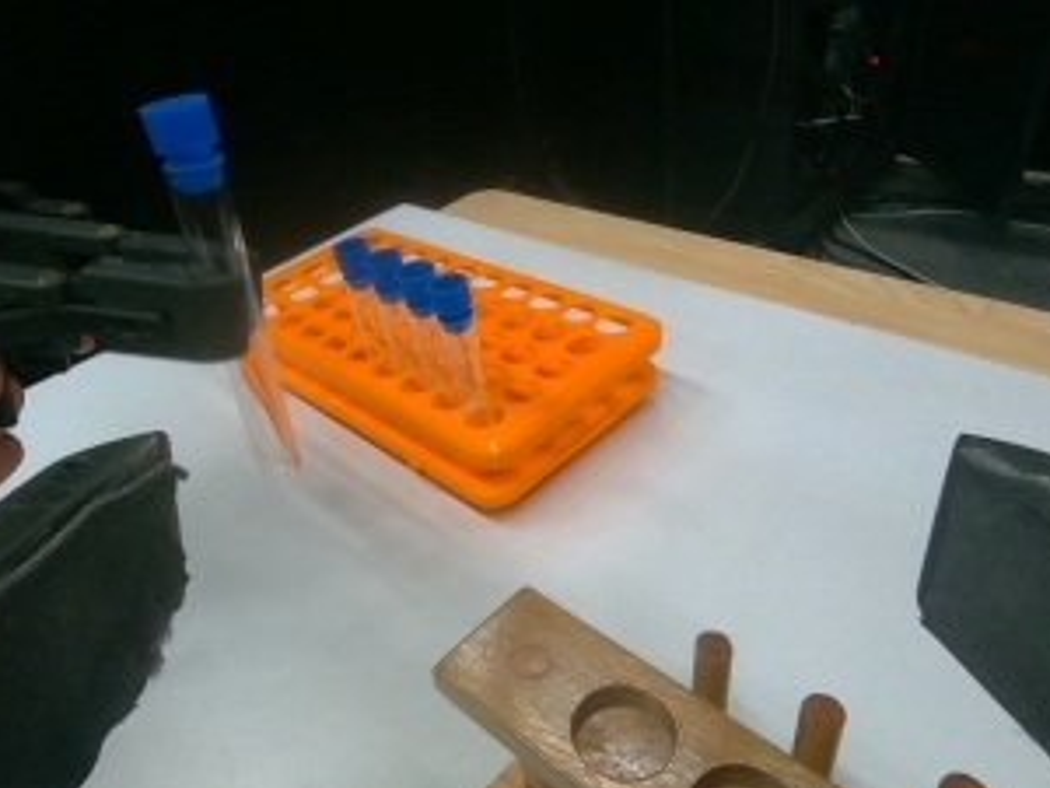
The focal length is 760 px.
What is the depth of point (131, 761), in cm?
27.6
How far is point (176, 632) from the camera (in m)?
0.321
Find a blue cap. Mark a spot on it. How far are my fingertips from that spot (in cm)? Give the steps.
Where the fingertips would meet: at (531, 463), depth: about 11.2 cm
Blue cap: at (176, 117), depth: about 17.7 cm
Forward = object depth - fingertip depth = 17.7 - 11.2 = 6.5 cm
Right of the fingertips: about -7.8 cm
Down from the fingertips: about -7.7 cm
Total distance = sqrt(forward^2 + right^2 + down^2) = sqrt(6.5^2 + (-7.8)^2 + (-7.7)^2) = 12.7 cm
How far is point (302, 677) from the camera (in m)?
0.294
